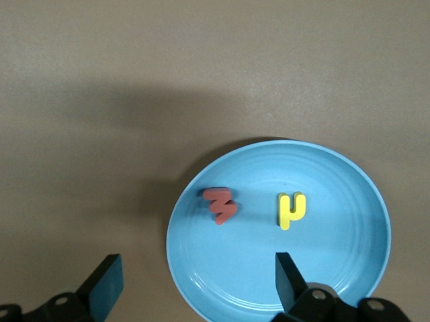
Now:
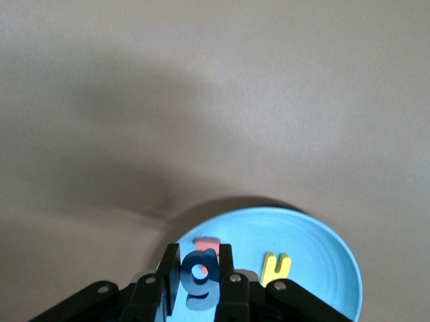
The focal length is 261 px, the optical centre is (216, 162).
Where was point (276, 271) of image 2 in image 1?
[292, 211]
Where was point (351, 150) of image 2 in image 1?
[350, 70]
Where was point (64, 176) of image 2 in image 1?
[72, 149]
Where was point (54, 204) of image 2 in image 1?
[68, 177]
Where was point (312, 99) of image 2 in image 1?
[295, 23]
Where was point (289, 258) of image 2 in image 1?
[303, 196]
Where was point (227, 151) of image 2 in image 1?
[218, 96]
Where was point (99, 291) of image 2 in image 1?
on the gripper
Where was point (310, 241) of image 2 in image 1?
[322, 174]
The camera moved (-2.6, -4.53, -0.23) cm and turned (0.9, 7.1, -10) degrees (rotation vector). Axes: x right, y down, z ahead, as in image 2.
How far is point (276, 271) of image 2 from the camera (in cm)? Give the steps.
In image 1: (292, 211)
Lens distortion: small
Corrected for the turn = (292, 211) rotated by (-0.9, -7.1, 10) degrees = (249, 223)
Parallax in y = 223 − 271 = -48 px
Pixels from centre = 223 − 162 = 61 px
Depth = (focal length × move down − pixels from centre × move ahead) ÷ parallax = (261 × (-4.53) − 61 × (-0.23)) ÷ (-48) = (-1182.33 − (-14.03)) ÷ (-48) = -1168.3 ÷ (-48) = 24.3 cm
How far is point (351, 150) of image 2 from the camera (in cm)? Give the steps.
In image 1: (350, 70)
Lens distortion: small
Corrected for the turn = (350, 70) rotated by (-0.9, -7.1, 10) degrees = (323, 100)
Parallax in y = 100 − 150 = -50 px
Pixels from centre = 100 − 162 = -62 px
Depth = (focal length × move down − pixels from centre × move ahead) ÷ parallax = (261 × (-4.53) − (-62) × (-0.23)) ÷ (-50) = (-1182.33 − 14.26) ÷ (-50) = -1196.59 ÷ (-50) = 23.9 cm
